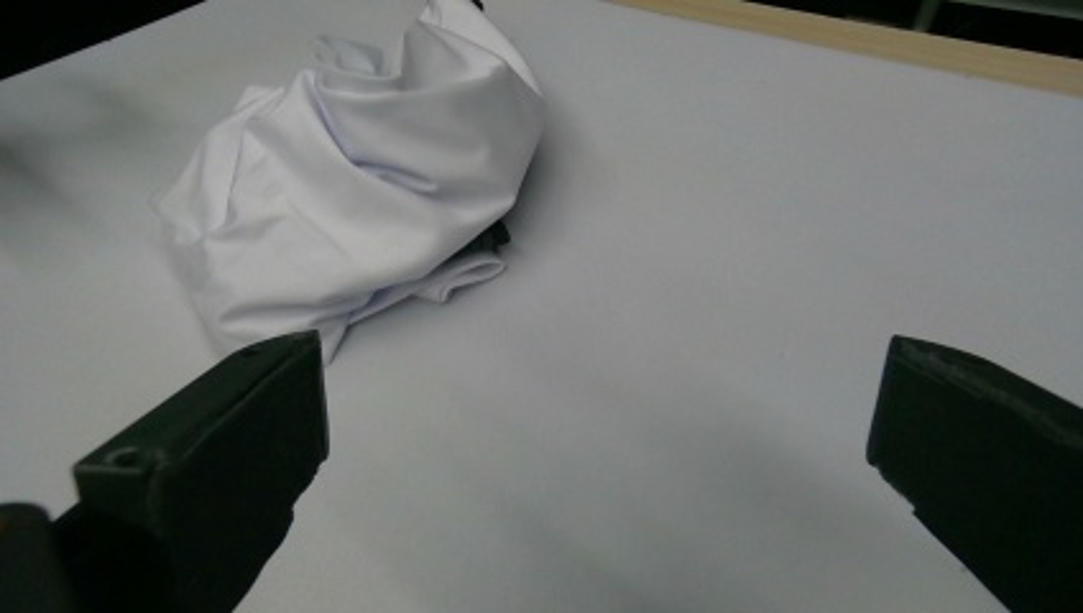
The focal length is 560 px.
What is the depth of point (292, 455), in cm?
7.6
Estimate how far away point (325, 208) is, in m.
0.224
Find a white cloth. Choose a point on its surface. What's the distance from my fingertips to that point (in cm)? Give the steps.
Where the fingertips would meet: at (584, 338), depth ≈ 11.2 cm
White cloth: at (356, 172), depth ≈ 22.1 cm
Forward = object depth - fingertip depth = 22.1 - 11.2 = 10.9 cm
Right of the fingertips ≈ -8.2 cm
Down from the fingertips ≈ -6.0 cm
Straight-line distance = √(forward² + right² + down²) = √(10.9² + (-8.2)² + (-6.0)²) = 14.9 cm
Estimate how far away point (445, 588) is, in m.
0.163
